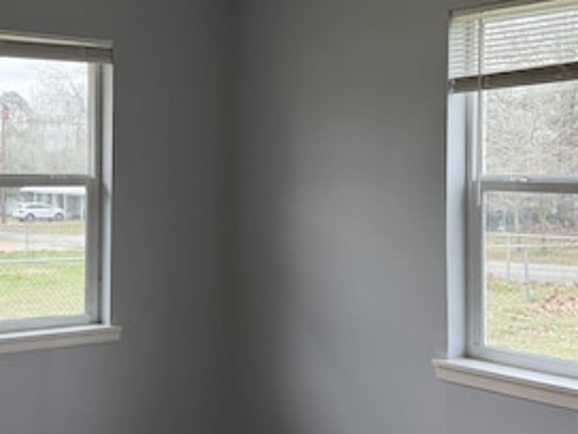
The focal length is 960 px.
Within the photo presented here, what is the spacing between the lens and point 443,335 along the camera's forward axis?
3.63m

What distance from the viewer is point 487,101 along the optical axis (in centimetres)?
356

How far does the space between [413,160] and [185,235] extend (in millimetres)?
1218

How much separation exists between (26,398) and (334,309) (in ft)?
4.34

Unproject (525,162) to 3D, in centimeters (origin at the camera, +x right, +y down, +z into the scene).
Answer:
(82, -19, 343)

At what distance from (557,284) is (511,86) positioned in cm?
70

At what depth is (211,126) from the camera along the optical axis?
4.48 m

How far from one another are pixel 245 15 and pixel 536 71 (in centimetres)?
160

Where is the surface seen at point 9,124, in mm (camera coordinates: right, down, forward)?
(-1165, -385, 3900)

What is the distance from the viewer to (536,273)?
3.44 m

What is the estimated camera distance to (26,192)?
3976mm

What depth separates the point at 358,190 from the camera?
3.93 metres

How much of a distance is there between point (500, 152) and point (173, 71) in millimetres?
1566

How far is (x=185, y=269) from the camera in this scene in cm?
441

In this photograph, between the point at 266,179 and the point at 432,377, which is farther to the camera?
the point at 266,179

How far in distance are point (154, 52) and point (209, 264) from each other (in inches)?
40.3

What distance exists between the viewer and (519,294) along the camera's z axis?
11.5 ft

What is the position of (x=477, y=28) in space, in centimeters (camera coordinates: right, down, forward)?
(68, -69, 354)

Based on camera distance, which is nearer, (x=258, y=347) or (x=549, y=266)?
(x=549, y=266)

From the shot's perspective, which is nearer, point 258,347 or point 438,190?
point 438,190

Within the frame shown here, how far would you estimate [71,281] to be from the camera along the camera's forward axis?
4.14 meters
